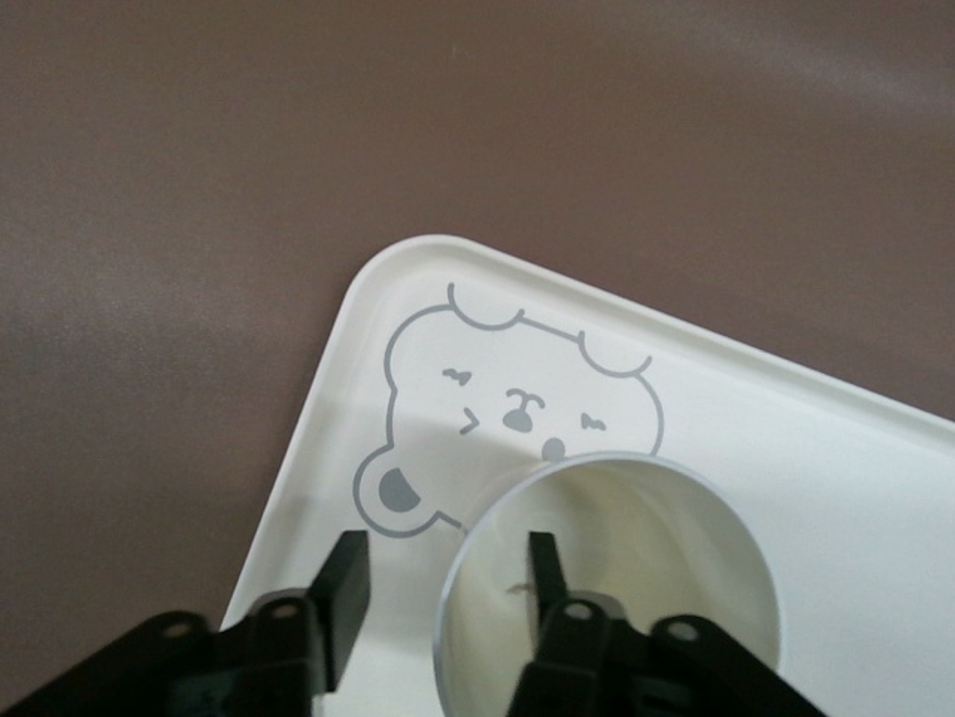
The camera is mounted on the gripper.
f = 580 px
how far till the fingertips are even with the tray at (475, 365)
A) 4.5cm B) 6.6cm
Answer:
A) 4.5cm
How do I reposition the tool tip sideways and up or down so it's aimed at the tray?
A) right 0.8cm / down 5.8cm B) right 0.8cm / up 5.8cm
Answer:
B) right 0.8cm / up 5.8cm
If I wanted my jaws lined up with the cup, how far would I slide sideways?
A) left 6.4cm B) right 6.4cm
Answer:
B) right 6.4cm
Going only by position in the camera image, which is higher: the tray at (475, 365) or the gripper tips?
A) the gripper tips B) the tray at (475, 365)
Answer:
B) the tray at (475, 365)
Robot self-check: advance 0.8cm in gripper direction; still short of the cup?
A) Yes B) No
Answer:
A) Yes
